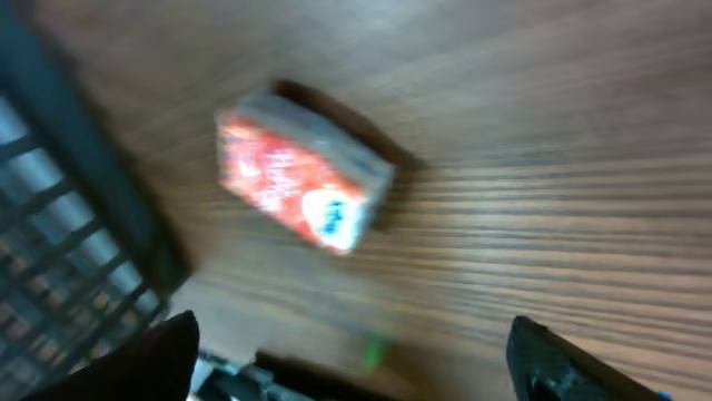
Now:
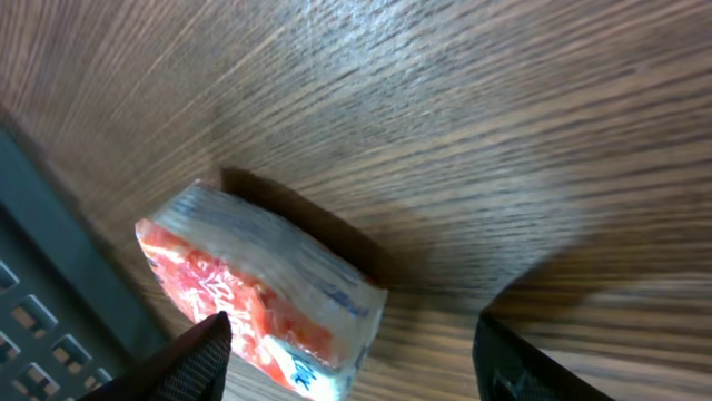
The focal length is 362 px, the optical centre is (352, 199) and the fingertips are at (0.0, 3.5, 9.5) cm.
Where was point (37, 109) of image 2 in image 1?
[87, 27]
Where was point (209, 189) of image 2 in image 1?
[270, 94]
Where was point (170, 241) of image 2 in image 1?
[248, 124]
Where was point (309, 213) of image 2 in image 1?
[341, 113]
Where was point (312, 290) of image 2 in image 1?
[348, 159]
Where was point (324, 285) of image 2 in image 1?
[356, 157]
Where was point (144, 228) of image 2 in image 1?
[223, 116]
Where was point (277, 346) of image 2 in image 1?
[316, 199]
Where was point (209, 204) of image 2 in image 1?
[271, 103]
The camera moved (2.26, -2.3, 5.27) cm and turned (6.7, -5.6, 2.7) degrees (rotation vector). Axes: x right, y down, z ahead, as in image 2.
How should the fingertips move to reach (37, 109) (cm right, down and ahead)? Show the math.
Match in image 1: (87, 27)
Lens distortion: small
Corrected for the turn = (87, 27) rotated by (-6.7, 5.6, -2.7) degrees = (142, 95)
Disparity in x = 142 − 37 = 105 px
Pixels from centre = 142 − 352 = -210 px
Depth = (focal length × move right − pixels from centre × move ahead) / disparity = (362 × 2.26 − (-210) × 5.27) / 105 = (818.12 − (-1106.7)) / 105 = 1924.82 / 105 = 18.3 cm
Right of the camera ≈ -16.1 cm
Down from the camera ≈ -4.6 cm
Offset = (right, down, depth) − fingertips = (-16.1, -4.6, 18.3) − (0.0, 3.5, 9.5) = (-16.1, -8.1, 8.8) cm
Is that point where the fingertips would close? no
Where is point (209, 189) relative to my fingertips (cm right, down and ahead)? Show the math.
Match in image 1: (270, 94)
Lens distortion: small
Corrected for the turn = (270, 94) rotated by (-6.7, 5.6, -2.7) degrees = (304, 143)
Disparity in x = 304 − 209 = 95 px
Pixels from centre = 304 − 352 = -48 px
Depth = (focal length × move right − pixels from centre × move ahead) / disparity = (362 × 2.26 − (-48) × 5.27) / 95 = (818.12 − (-252.96)) / 95 = 1071.08 / 95 = 11.3 cm
Right of the camera = (x − centre x) × depth / focal length = (209 − 352) × 11.3 / 362 = -4.5 cm
Down from the camera = (y − centre y) × depth / focal length = (189 − 199) × 11.3 / 362 = -0.3 cm
Offset = (right, down, depth) − fingertips = (-4.5, -0.3, 11.3) − (0.0, 3.5, 9.5) = (-4.5, -3.8, 1.8) cm
Is that point where the fingertips would close? no
